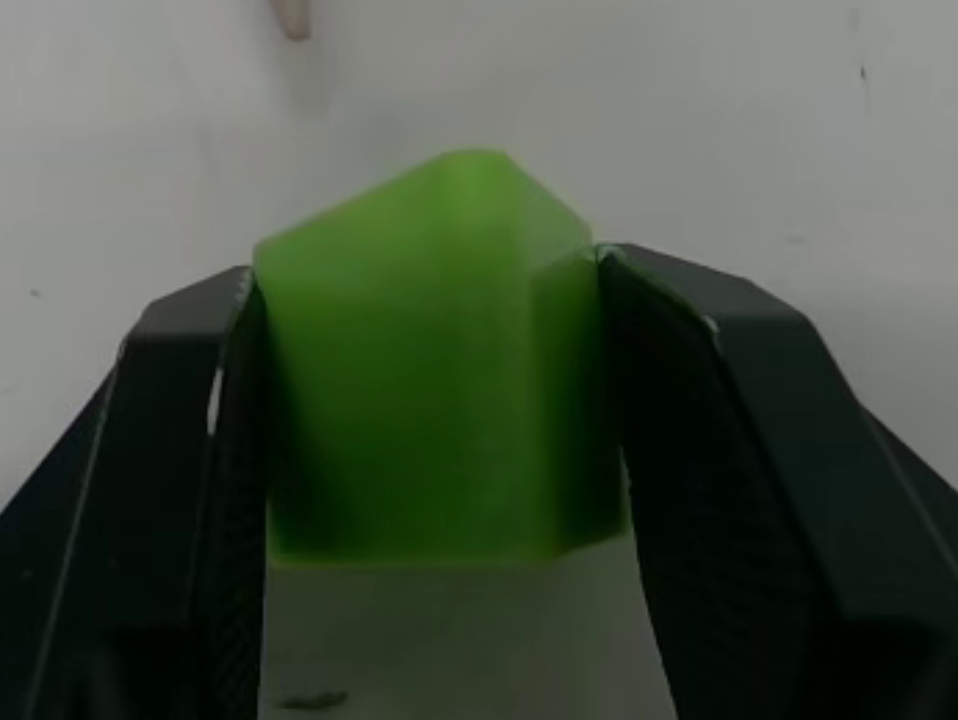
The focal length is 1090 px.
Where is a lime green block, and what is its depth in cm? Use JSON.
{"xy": [444, 436], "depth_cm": 7.9}
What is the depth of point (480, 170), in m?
0.080
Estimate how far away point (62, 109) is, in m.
0.107
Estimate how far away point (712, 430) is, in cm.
7.1
